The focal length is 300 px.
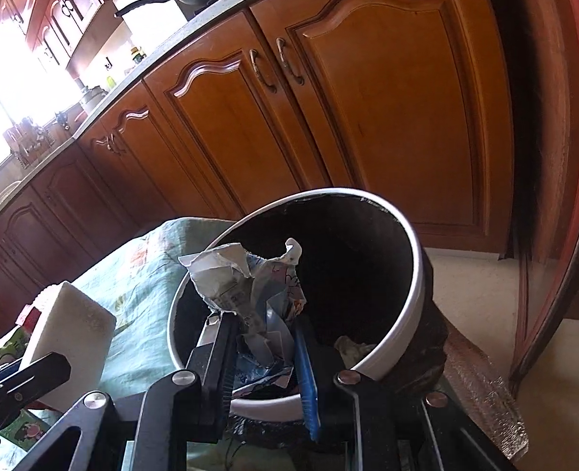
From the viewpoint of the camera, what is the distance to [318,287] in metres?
0.30

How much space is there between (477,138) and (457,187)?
5.12 inches

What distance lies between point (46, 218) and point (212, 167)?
1.09 metres

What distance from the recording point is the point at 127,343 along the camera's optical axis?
24.8cm

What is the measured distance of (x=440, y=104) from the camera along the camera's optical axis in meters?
0.46

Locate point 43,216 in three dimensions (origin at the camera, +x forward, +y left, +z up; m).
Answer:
(1.168, 1.301, 0.115)

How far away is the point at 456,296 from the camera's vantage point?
0.63 m

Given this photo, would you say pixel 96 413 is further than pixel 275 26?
No

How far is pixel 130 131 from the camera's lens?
97.7cm

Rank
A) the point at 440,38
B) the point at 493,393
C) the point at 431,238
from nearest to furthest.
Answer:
the point at 493,393 → the point at 440,38 → the point at 431,238

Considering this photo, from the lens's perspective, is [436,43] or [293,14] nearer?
[436,43]

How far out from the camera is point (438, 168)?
55.9 cm

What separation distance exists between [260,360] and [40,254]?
1680mm

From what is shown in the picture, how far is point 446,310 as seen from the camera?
61.8cm

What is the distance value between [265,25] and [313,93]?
179 mm

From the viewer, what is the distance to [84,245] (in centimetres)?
137.0

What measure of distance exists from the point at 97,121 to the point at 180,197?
1.760ft

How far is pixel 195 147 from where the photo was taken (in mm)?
878

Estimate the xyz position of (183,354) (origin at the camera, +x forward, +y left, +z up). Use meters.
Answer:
(0.190, 0.075, -0.086)

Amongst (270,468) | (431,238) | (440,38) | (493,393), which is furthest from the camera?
(431,238)

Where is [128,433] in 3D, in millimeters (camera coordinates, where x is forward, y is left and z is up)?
(58, 42, -53)

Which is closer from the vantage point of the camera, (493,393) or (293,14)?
(493,393)
